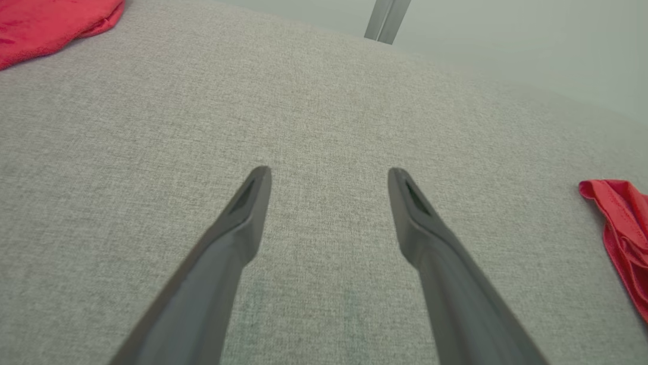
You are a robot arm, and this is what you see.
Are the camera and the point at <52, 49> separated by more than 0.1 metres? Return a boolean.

true

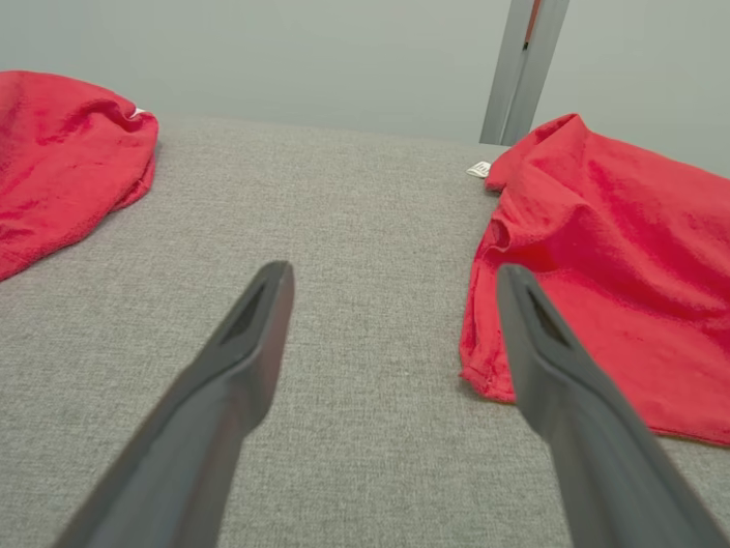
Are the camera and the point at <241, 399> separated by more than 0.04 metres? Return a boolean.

true

